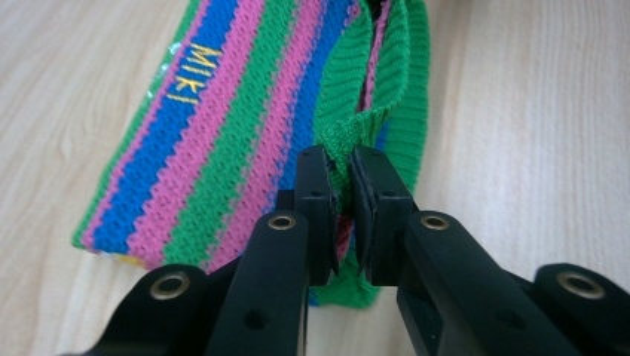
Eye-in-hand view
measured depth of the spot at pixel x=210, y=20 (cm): 16.0
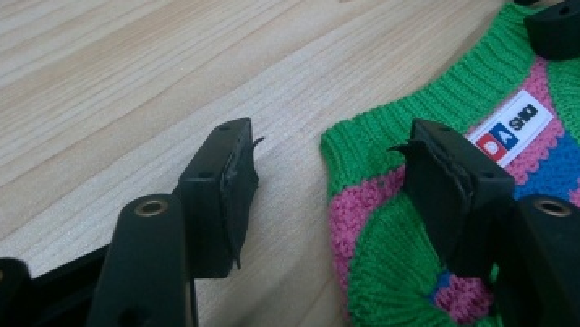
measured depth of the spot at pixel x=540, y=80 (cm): 12.3
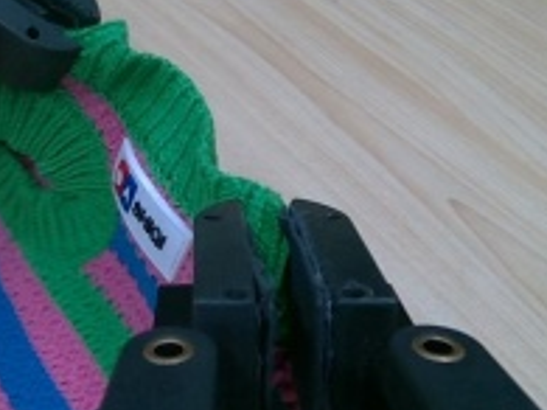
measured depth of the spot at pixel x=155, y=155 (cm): 13.9
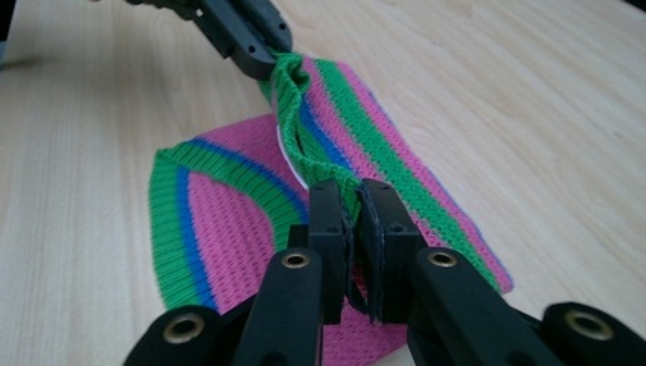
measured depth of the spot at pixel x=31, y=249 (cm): 17.6
